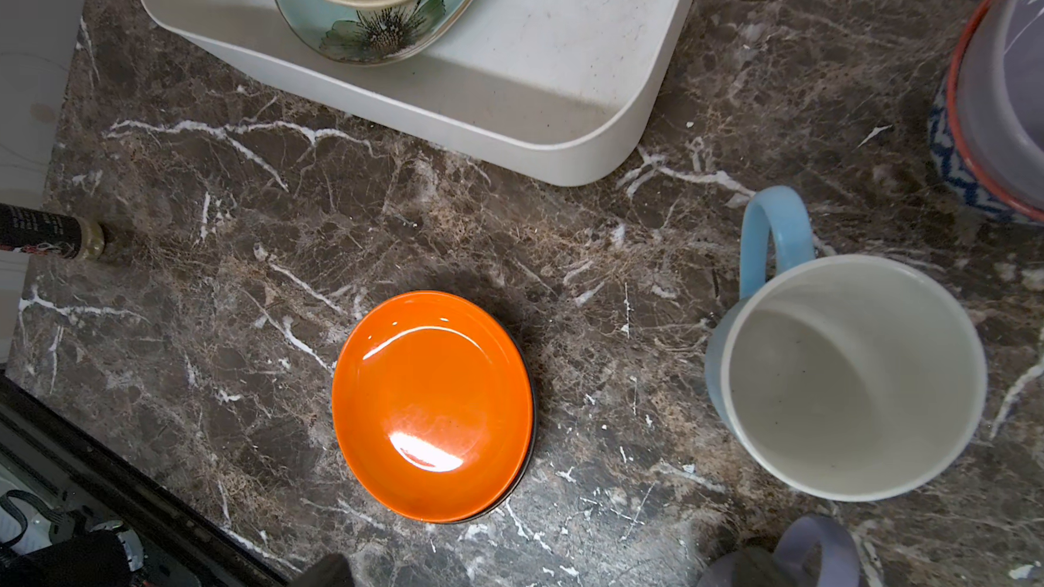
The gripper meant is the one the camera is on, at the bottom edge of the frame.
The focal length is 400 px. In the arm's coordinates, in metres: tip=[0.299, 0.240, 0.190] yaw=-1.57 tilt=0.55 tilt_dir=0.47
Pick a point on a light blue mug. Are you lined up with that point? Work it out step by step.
Light blue mug: at (846, 376)
Where the gripper would land: (611, 431)
Offset right in the image ≈ 0.122 m
Offset up in the image ≈ 0.037 m
Image right, in the arm's axes = (cos(yaw), sin(yaw)) = (cos(-1.57), sin(-1.57)) = (0.001, -1.000)
Image up, in the arm's axes = (-sin(yaw), cos(yaw)) = (1.000, 0.001)
Move = offset right · image right + offset up · image up = 0.122 · (0.001, -1.000) + 0.037 · (1.000, 0.001) = (0.037, -0.122) m
New position = tip + move = (0.299, 0.240) + (0.037, -0.122) = (0.336, 0.118) m
Distance to move = √(0.037² + (-0.122)²) = 0.127 m
Lined up (within 0.02 m)? 0.127 ≥ 0.02, so no
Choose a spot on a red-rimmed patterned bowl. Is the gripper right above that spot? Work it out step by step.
Red-rimmed patterned bowl: at (956, 176)
Where the gripper would land: (611, 431)
Offset right in the image ≈ 0.164 m
Offset up in the image ≈ 0.125 m
Image right, in the arm's axes = (cos(yaw), sin(yaw)) = (cos(-1.57), sin(-1.57)) = (0.001, -1.000)
Image up, in the arm's axes = (-sin(yaw), cos(yaw)) = (1.000, 0.001)
Move = offset right · image right + offset up · image up = 0.164 · (0.001, -1.000) + 0.125 · (1.000, 0.001) = (0.125, -0.164) m
New position = tip + move = (0.299, 0.240) + (0.125, -0.164) = (0.424, 0.076) m
Distance to move = √(0.125² + (-0.164)²) = 0.206 m
Lined up (within 0.02 m)? 0.206 ≥ 0.02, so no
